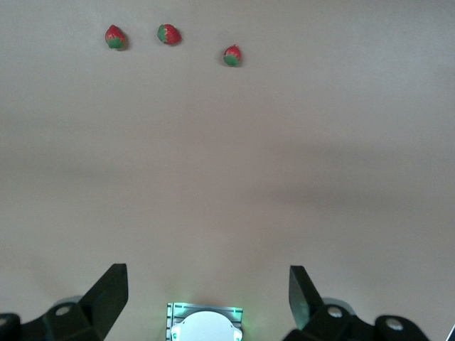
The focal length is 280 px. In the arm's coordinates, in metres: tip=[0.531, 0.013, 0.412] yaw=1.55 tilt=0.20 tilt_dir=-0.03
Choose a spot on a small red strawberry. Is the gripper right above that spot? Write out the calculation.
Small red strawberry: pixel (169, 35)
Spot straight below the gripper: (222, 137)
Error right in the image ≈ -0.087 m
Error up in the image ≈ 0.184 m
Image right, in the arm's axes = (cos(yaw), sin(yaw)) = (cos(1.55), sin(1.55)) = (0.021, 1.000)
Image up, in the arm's axes = (-sin(yaw), cos(yaw)) = (-1.000, 0.021)
Move = error right × image right + error up × image up = -0.087 × (0.021, 1.000) + 0.184 × (-1.000, 0.021) = (-0.186, -0.083) m
New position = tip + move = (0.531, 0.013) + (-0.186, -0.083) = (0.345, -0.070) m
Distance to move = √((-0.186)² + (-0.083)²) = 0.204 m
Lined up (within 0.02 m)? 0.204 ≥ 0.02, so no
